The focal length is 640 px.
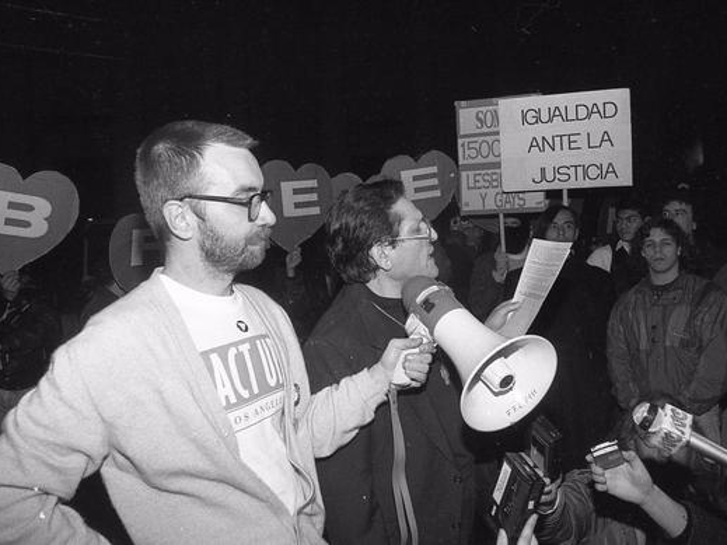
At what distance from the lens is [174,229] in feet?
6.04

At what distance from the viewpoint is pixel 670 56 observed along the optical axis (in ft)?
38.2

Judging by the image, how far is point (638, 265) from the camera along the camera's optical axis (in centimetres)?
490

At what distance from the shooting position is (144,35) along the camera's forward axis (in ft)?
41.0

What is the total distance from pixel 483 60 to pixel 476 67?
20 centimetres

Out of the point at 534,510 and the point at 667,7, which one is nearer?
the point at 534,510

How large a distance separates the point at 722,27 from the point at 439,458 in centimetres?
1130

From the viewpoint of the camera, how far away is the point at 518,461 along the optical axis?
167 cm

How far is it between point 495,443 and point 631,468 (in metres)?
0.82

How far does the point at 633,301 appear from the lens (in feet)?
13.5

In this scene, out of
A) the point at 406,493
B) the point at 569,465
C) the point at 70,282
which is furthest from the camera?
the point at 70,282

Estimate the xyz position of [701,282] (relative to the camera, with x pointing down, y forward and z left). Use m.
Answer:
(0.06, 3.97, -2.12)

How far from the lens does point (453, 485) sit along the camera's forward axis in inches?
94.3

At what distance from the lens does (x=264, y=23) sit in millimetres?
12963

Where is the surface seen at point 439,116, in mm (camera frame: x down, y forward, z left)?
(-3427, 14004, -1669)

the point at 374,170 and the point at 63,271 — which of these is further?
the point at 374,170

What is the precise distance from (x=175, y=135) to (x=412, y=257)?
1.05m

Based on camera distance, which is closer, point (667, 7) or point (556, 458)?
point (556, 458)

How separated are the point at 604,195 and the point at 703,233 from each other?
2.63 metres

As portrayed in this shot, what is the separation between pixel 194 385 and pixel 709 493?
6.85 ft

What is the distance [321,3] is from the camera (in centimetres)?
1300

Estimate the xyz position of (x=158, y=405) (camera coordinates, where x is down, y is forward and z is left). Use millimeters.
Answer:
(336, 1612, 516)

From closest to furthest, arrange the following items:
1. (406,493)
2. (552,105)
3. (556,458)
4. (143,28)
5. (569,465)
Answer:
(556,458) < (406,493) < (569,465) < (552,105) < (143,28)
